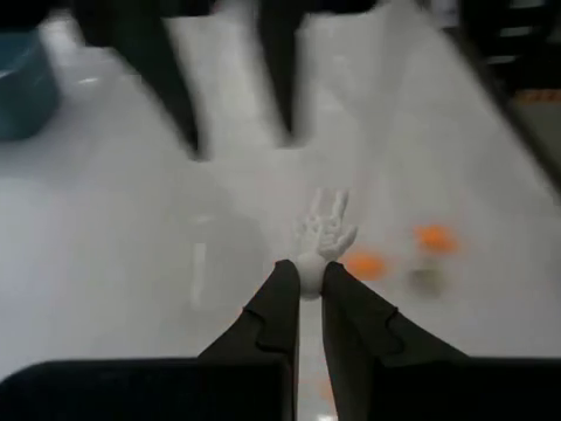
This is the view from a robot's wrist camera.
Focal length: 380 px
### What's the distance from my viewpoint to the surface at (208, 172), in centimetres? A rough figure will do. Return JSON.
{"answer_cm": 29}

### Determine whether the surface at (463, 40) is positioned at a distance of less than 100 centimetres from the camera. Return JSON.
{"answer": true}

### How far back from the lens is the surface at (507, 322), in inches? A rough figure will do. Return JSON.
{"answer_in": 9}

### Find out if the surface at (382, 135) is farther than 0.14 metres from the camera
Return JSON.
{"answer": true}

